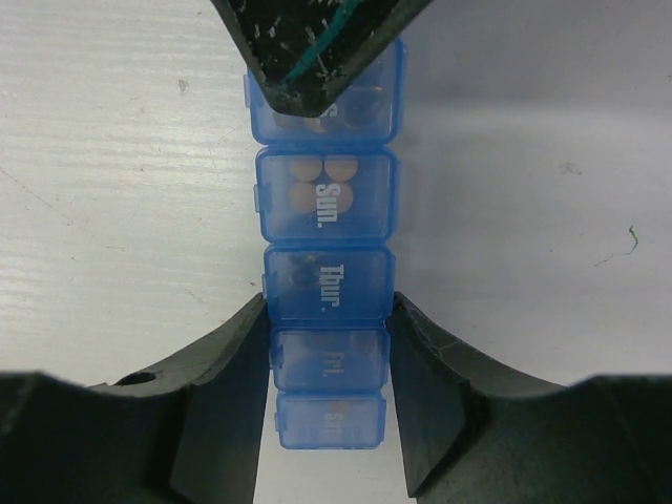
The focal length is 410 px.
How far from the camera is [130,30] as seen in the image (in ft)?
0.382

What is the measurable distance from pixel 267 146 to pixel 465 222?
0.236 ft

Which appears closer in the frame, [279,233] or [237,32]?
[237,32]

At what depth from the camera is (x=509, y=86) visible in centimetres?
12.2

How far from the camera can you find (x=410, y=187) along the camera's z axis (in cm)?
13.5

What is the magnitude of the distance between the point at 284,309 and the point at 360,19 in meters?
0.086

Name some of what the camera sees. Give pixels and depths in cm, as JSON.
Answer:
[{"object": "pill-organiser strip", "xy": [327, 201], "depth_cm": 11.4}, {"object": "table", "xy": [106, 210], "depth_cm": 13.9}, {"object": "pills", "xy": [302, 195], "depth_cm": 11.4}]

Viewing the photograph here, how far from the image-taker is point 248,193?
0.136m

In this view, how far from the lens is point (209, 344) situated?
3.75 inches

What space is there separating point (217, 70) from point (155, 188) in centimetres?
4.4

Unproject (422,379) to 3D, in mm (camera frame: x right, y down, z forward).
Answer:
(19, 28, 90)

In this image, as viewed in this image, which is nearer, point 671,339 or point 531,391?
point 531,391

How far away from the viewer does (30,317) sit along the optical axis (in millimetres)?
157

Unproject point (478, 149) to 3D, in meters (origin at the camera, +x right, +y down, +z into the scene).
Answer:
(0.045, -0.033, 0.130)

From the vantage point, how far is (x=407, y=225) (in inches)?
5.54

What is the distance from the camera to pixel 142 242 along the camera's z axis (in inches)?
5.66

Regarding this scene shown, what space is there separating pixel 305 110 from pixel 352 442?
0.396ft

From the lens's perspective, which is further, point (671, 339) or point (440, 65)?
point (671, 339)
